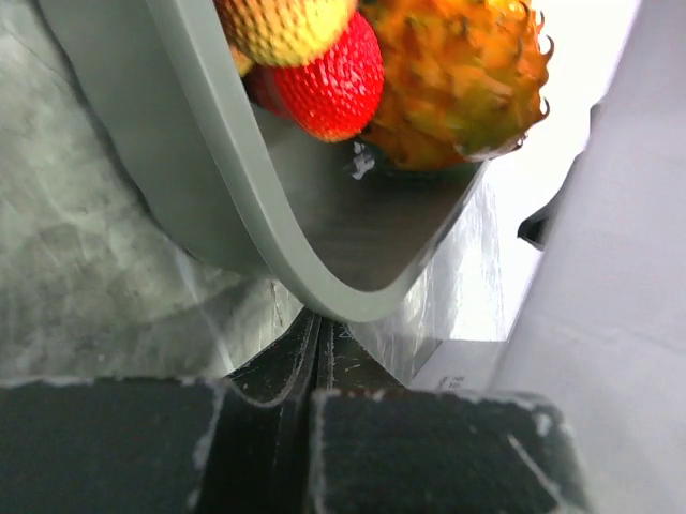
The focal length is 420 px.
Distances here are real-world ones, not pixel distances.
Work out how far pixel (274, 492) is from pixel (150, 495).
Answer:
about 1.5 inches
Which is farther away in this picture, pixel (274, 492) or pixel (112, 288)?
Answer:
pixel (112, 288)
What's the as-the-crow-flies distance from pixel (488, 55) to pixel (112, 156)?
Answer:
about 5.8 inches
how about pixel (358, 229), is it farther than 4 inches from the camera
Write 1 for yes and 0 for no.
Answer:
1
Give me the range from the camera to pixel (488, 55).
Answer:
about 6.7 inches
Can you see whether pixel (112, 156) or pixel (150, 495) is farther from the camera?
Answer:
pixel (112, 156)
